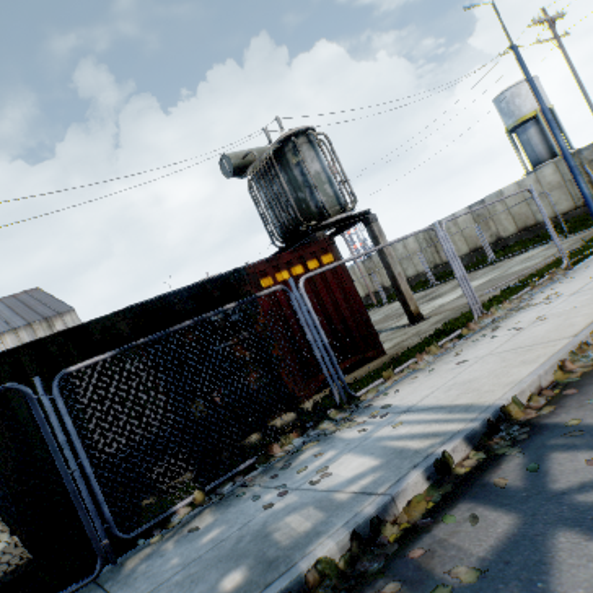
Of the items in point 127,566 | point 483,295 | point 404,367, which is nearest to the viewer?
point 127,566

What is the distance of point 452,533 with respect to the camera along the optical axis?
374cm

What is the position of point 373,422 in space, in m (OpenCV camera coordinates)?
(0.98, 1.63, 6.74)

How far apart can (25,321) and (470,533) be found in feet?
175

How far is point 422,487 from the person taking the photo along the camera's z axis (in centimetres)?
450

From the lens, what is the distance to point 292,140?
14.9 m

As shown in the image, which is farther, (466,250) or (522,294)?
(466,250)

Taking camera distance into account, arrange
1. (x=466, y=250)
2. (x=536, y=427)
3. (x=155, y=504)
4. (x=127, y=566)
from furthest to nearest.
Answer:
(x=466, y=250) → (x=155, y=504) → (x=127, y=566) → (x=536, y=427)

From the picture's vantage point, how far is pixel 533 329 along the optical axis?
801 centimetres

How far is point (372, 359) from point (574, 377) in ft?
21.0

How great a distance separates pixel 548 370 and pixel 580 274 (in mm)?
6275

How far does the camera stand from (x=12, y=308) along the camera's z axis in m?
53.9

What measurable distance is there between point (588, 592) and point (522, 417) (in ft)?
8.98

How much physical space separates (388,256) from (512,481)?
1159 cm

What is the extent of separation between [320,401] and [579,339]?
5100 millimetres

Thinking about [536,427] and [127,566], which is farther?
[127,566]

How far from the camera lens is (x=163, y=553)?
5.30m

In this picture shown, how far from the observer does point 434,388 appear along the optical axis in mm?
7127

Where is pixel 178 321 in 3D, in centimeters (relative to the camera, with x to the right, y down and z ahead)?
(-219, 48, 953)

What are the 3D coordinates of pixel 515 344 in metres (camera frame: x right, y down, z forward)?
(3.12, 0.70, 7.58)

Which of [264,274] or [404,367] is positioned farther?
[264,274]

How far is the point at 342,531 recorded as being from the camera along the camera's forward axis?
4.02m

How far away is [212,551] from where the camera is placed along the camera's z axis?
477 cm
